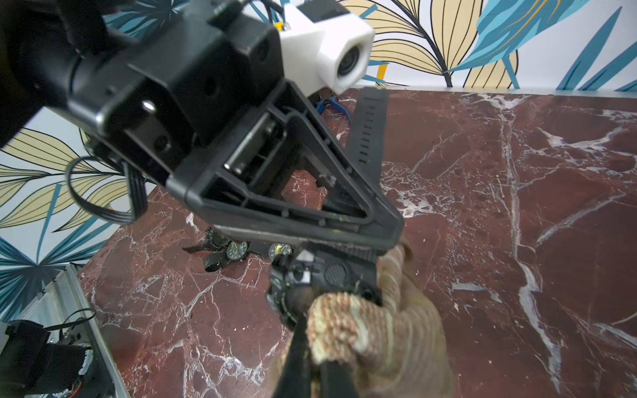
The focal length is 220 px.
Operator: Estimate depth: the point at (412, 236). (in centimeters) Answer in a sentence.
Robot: The camera is separated from the point at (412, 236) by 32.6 centimeters.
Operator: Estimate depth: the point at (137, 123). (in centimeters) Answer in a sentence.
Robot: The camera is separated from the point at (137, 123) by 6.8 centimeters.
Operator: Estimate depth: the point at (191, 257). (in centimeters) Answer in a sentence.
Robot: The camera is separated from the point at (191, 257) by 45.5 centimeters.
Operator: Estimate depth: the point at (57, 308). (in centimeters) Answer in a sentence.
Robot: The camera is separated from the point at (57, 308) by 51.1 centimeters.
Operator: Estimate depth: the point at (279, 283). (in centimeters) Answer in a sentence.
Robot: The camera is separated from the point at (279, 283) by 9.8 centimeters.
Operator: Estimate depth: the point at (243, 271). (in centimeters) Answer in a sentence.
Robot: The camera is separated from the point at (243, 271) by 39.4 centimeters.
